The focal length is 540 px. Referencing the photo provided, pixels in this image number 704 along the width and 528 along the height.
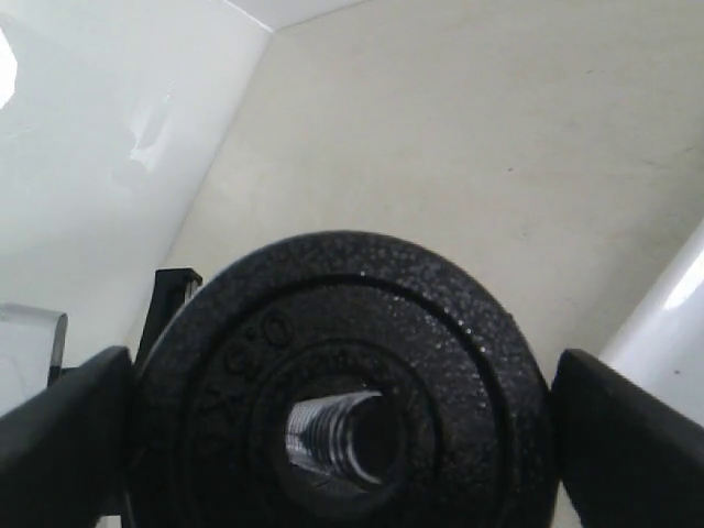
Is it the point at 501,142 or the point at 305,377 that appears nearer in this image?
the point at 305,377

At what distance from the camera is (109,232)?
0.844m

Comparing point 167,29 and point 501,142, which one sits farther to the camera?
point 167,29

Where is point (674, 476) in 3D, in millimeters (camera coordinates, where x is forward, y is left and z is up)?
(79, -47, -34)

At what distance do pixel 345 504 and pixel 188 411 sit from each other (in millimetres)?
35

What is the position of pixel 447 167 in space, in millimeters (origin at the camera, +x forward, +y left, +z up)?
(377, -68, 50)

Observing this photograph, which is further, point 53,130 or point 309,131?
point 53,130

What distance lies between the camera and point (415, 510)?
0.103 metres

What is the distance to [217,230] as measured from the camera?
76.9 centimetres

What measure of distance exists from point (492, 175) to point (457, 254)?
0.054 meters

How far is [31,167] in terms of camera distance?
760 mm

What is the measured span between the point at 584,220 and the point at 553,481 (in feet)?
0.613

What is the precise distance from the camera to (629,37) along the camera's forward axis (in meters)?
0.287

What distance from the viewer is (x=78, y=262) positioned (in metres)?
0.834

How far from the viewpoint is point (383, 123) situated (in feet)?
1.583

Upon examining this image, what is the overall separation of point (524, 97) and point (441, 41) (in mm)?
141

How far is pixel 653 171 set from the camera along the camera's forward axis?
0.805ft
